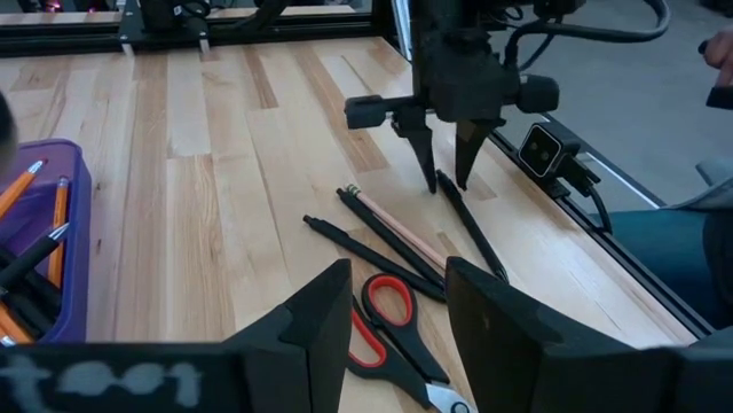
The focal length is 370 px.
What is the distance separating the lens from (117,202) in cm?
32.8

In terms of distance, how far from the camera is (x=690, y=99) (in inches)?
99.36

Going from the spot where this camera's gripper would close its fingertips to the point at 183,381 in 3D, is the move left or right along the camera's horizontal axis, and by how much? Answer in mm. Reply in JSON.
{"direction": "left", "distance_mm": 28}

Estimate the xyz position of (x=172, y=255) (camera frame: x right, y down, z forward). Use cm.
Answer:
(-15.6, 3.5, 29.2)

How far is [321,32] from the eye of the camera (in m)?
0.643

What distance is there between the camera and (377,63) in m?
0.592

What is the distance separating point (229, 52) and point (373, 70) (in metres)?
0.229

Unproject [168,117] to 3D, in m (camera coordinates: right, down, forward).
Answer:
(-0.236, -0.109, 0.434)

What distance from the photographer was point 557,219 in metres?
0.361

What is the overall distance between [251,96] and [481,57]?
311 millimetres

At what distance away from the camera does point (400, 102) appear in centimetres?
33.0

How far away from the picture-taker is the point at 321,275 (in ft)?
0.304

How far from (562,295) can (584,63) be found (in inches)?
126.39

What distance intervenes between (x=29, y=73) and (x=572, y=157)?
2.200 feet

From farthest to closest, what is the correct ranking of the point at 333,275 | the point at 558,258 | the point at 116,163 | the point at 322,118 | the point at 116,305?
the point at 322,118
the point at 116,163
the point at 558,258
the point at 116,305
the point at 333,275

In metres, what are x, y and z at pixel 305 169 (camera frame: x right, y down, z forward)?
(-0.066, -0.043, 0.385)

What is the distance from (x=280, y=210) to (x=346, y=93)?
0.240m

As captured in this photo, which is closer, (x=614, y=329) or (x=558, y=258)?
(x=614, y=329)

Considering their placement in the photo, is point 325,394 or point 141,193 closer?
point 325,394

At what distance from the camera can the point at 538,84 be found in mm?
314

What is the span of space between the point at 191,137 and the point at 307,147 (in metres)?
0.129

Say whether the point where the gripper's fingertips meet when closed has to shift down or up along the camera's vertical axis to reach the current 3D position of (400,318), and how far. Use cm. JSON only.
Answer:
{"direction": "down", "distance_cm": 5.8}

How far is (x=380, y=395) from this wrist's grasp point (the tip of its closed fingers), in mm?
150

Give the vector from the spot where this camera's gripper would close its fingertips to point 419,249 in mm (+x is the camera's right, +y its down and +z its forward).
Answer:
(33, 14, 208)

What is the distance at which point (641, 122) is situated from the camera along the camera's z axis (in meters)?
2.251

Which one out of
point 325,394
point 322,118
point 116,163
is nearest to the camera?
point 325,394

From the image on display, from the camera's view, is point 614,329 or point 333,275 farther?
point 614,329
